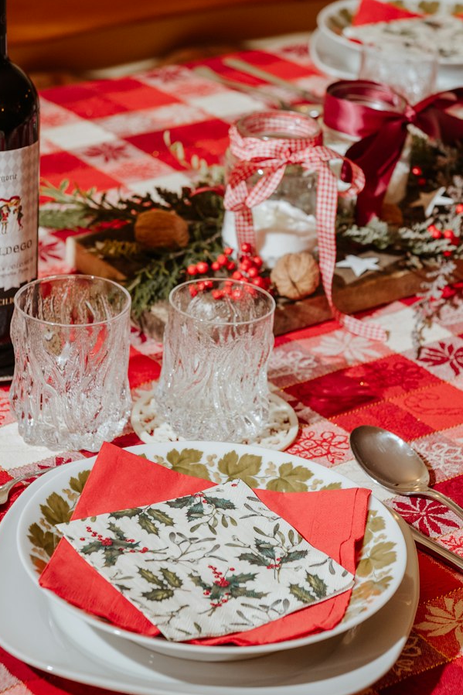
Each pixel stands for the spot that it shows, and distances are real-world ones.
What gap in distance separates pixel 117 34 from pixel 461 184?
1532mm

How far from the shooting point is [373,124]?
1207 mm

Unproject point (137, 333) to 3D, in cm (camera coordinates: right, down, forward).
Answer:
(-9, -1, 110)

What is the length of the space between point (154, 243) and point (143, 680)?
565mm

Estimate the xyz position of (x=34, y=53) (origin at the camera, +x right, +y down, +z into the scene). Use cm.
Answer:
(-43, -63, 253)

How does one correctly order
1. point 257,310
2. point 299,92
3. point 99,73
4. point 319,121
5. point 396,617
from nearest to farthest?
1. point 396,617
2. point 257,310
3. point 319,121
4. point 299,92
5. point 99,73

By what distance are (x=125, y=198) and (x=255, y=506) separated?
64cm

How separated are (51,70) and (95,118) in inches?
43.1

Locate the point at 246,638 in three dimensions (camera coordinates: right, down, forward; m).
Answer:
(0.01, 0.16, 0.66)

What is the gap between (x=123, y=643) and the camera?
683 mm

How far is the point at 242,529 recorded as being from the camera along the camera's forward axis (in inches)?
29.9

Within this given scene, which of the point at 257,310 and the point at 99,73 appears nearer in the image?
the point at 257,310

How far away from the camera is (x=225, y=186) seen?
3.96 ft

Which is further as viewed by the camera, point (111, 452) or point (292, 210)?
point (292, 210)

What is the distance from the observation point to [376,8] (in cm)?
173

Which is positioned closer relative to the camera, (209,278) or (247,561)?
(247,561)

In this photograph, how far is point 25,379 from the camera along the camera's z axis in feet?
2.95

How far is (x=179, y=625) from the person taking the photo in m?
0.67

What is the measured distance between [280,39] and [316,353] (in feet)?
6.06

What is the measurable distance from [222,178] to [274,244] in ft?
0.68

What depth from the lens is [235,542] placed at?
75cm

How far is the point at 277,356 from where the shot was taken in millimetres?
1075

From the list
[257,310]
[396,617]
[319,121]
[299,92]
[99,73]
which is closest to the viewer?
[396,617]
